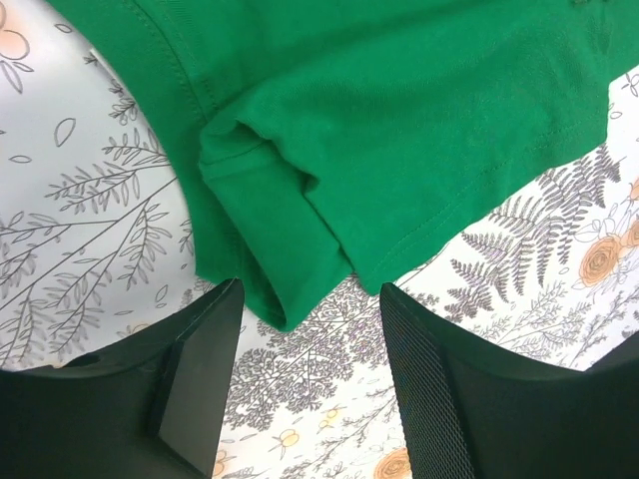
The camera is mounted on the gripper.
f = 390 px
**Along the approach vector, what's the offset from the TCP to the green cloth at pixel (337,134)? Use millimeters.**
~53 millimeters

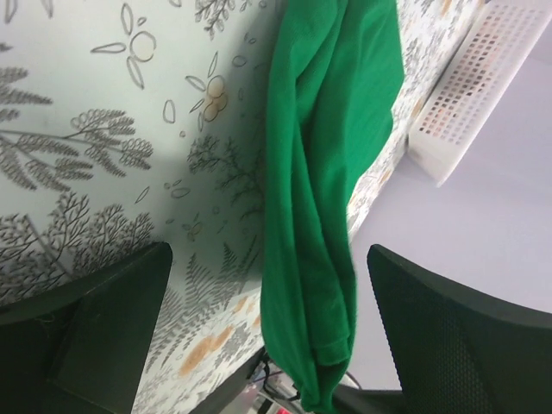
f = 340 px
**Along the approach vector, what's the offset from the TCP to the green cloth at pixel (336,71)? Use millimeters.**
~58 millimeters

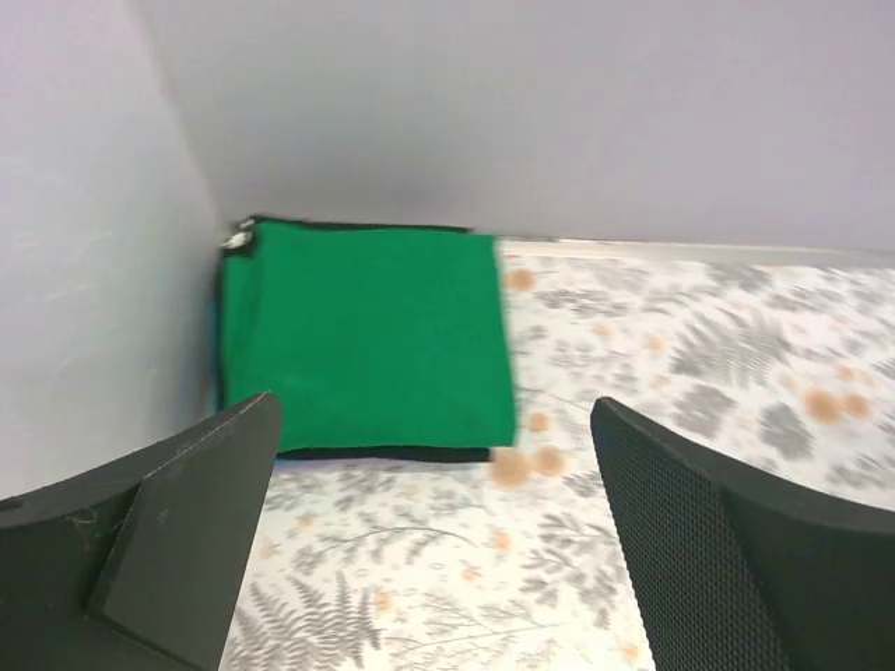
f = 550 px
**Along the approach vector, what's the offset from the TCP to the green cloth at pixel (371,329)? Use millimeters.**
~230 millimeters

